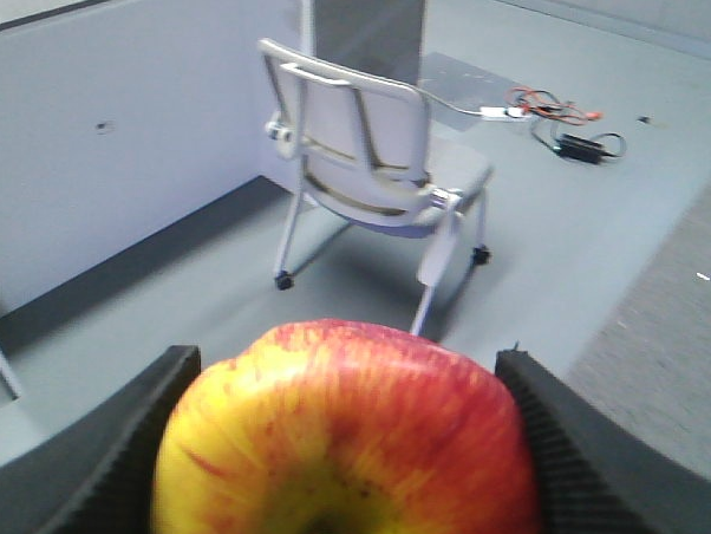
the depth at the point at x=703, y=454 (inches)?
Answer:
The depth is 23.0 in.
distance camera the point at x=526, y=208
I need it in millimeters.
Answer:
About 2151 mm.
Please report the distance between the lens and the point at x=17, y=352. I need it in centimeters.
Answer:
Its depth is about 167.2 cm.
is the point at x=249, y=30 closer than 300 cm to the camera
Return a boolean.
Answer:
True
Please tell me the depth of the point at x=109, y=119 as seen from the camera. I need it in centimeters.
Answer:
Its depth is about 171.5 cm.
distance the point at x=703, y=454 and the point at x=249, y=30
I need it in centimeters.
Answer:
Roughly 176.5 cm in a straight line.
